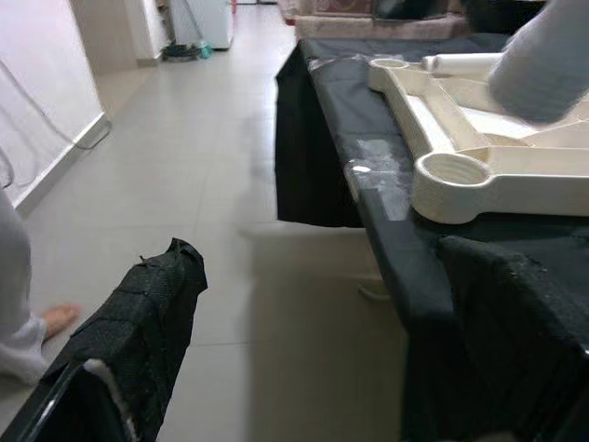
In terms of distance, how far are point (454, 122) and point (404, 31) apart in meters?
0.868

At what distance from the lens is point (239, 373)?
920 millimetres

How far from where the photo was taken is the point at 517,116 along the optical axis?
0.727ft

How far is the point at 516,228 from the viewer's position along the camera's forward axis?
284mm

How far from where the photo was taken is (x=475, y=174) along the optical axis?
0.966ft

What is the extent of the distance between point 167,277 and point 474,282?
0.220ft

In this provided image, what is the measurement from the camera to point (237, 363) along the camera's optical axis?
940 mm

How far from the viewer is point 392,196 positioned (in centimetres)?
32.6

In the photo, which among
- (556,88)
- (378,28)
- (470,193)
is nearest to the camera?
(556,88)

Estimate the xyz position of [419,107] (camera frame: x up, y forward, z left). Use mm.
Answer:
(150, 498, -165)

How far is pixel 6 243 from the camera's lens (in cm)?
77.4

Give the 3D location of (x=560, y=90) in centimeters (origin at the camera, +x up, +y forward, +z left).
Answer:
(7.0, 20.0, -14.3)

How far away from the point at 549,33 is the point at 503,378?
0.195 metres

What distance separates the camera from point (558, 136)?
1.171ft

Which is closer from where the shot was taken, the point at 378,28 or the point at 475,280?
the point at 475,280

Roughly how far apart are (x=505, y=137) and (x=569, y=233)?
0.106 meters

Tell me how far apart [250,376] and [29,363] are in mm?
531

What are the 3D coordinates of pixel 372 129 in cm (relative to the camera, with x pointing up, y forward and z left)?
(10.8, 44.8, -9.3)

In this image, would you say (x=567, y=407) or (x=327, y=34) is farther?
(x=327, y=34)

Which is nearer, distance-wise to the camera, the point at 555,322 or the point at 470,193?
the point at 555,322

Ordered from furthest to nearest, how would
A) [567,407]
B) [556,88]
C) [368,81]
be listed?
[368,81]
[556,88]
[567,407]

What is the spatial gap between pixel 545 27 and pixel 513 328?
194 mm

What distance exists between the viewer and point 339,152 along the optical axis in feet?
1.404
